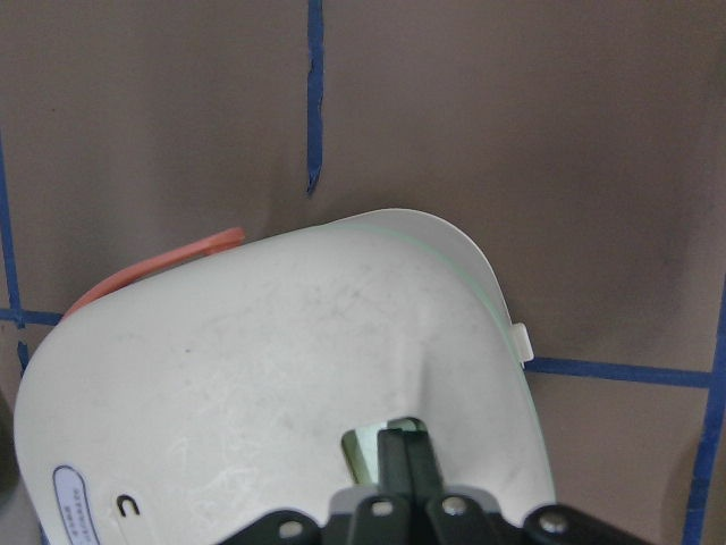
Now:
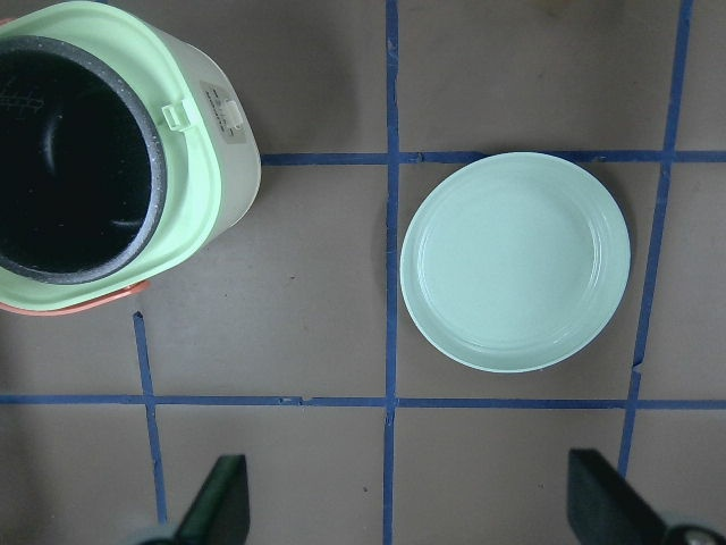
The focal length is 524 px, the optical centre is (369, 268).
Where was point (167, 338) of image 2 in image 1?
out of view
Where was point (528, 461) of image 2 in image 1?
out of view
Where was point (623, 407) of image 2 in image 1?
out of view
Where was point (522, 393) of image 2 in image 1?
out of view
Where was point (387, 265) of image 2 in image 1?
[687, 529]
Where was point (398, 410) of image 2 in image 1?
out of view
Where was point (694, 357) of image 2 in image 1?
out of view
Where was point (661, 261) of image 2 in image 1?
out of view
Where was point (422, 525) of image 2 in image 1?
out of view
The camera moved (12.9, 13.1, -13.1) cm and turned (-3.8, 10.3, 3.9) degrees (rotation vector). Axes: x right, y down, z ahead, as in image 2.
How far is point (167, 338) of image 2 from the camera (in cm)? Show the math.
Same point in image 1: out of view, so can't triangulate
Depth ≈ 52.0 cm
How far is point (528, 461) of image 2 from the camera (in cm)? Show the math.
Same point in image 1: out of view, so can't triangulate
Depth ≈ 54.4 cm
